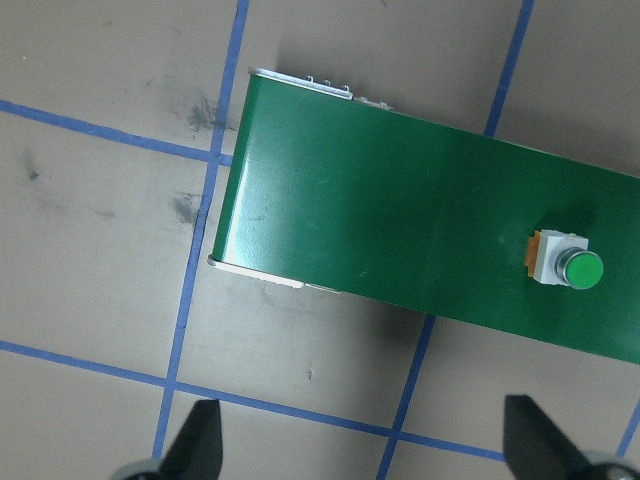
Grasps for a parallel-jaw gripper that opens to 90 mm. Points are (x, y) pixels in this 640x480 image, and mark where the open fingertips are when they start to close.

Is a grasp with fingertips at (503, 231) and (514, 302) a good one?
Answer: No

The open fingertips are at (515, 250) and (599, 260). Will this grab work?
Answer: Yes

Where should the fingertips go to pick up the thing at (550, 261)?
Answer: [[507, 262], [605, 252]]

